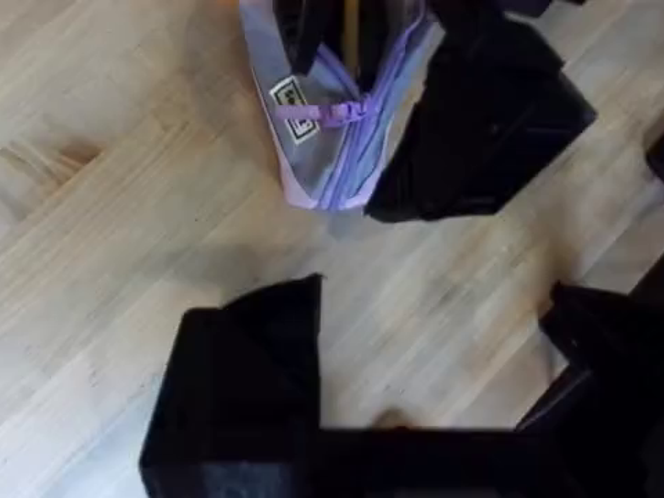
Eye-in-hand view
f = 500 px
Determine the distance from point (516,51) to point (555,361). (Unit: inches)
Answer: The distance is about 12.1 inches.
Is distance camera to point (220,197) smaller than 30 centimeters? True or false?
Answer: false
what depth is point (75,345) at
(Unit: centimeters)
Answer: Looks like 34.1 centimeters.
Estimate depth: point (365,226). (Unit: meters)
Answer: I'd estimate 0.382 meters.
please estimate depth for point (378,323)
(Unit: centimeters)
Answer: Depth: 38.1 centimeters.
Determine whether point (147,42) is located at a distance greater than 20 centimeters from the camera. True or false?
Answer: true
